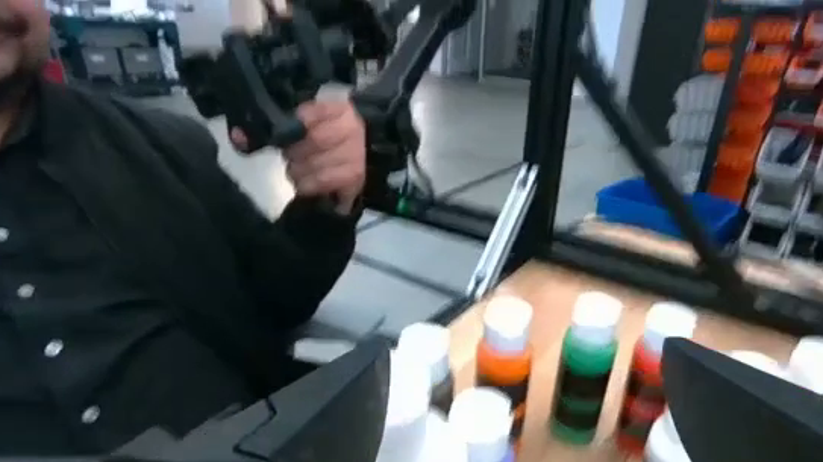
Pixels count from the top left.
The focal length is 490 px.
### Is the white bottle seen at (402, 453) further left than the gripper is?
yes

